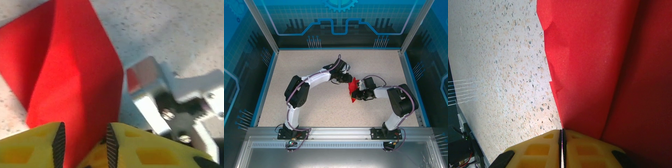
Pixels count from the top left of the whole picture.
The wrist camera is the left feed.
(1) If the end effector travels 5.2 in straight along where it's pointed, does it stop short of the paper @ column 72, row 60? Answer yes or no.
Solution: no
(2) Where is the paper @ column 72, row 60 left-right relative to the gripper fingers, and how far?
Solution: 0.5 in left, more or less.
